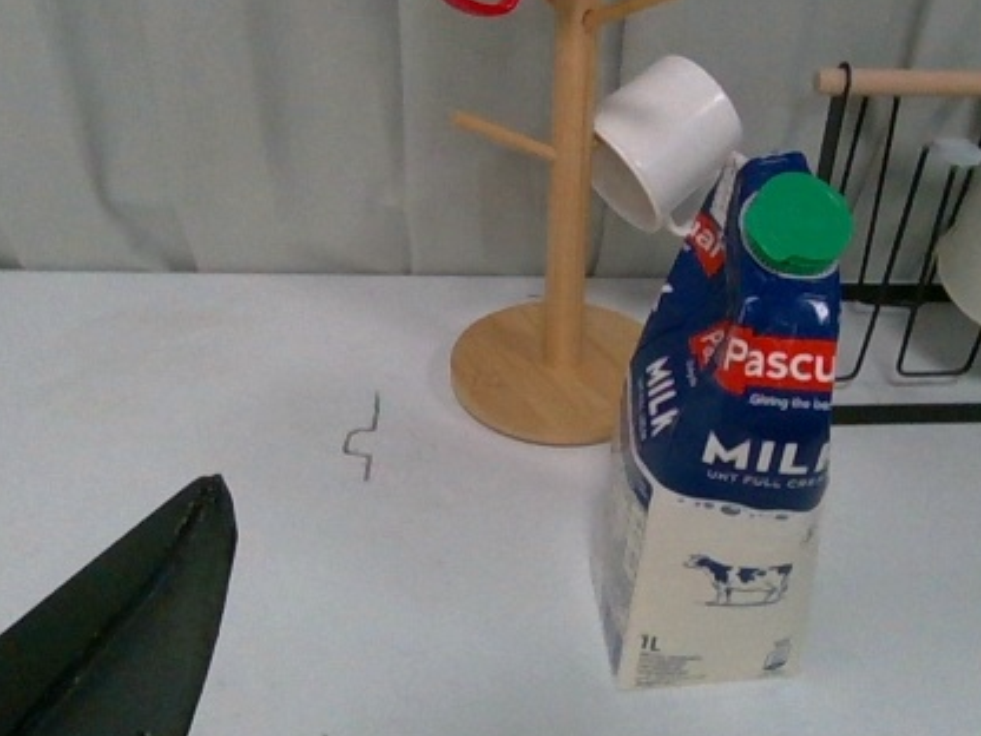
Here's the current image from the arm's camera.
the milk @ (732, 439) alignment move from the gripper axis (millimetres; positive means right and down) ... 57, 115
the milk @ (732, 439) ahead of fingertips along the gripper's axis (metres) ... 0.149
